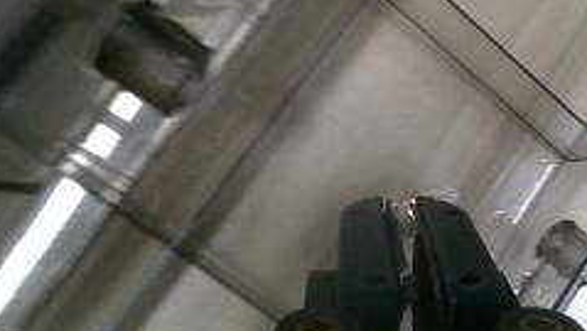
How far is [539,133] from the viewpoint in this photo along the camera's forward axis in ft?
0.425

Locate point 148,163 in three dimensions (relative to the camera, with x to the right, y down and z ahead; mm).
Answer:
(-31, 0, 119)

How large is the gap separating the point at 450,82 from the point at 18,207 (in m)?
0.100

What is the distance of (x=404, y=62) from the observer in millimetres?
127

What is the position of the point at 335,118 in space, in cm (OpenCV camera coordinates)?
(1.0, -1.1, 12.5)

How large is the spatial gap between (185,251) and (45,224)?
0.029 metres

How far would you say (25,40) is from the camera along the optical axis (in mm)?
118

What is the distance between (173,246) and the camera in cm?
11.8

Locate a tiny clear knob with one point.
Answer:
[573, 251]

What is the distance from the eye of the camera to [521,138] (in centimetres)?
12.9

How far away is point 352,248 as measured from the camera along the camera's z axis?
85 millimetres

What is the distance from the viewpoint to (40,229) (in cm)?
11.6

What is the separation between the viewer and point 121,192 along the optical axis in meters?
0.118

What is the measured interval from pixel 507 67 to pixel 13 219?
0.117 meters
